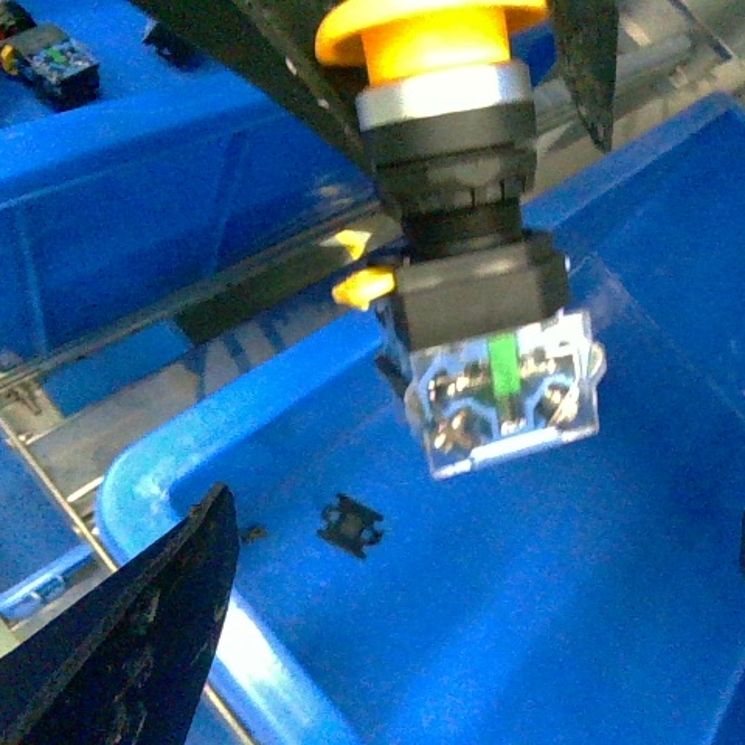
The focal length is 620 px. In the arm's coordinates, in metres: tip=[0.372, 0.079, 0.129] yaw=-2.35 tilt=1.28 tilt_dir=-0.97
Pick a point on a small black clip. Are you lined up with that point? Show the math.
Small black clip: at (349, 526)
Spot straight below the gripper: (257, 659)
Error right in the image ≈ 0.084 m
Error up in the image ≈ 0.117 m
Image right, in the arm's axes = (cos(yaw), sin(yaw)) = (cos(-2.35), sin(-2.35)) = (-0.703, -0.711)
Image up, in the arm's axes = (-sin(yaw), cos(yaw)) = (0.711, -0.703)
Move = error right × image right + error up × image up = 0.084 × (-0.703, -0.711) + 0.117 × (0.711, -0.703) = (0.024, -0.142) m
New position = tip + move = (0.372, 0.079) + (0.024, -0.142) = (0.396, -0.063) m
Length of the move = √(0.024² + (-0.142)²) = 0.144 m
Lined up (within 0.02 m)? 0.144 ≥ 0.02, so no
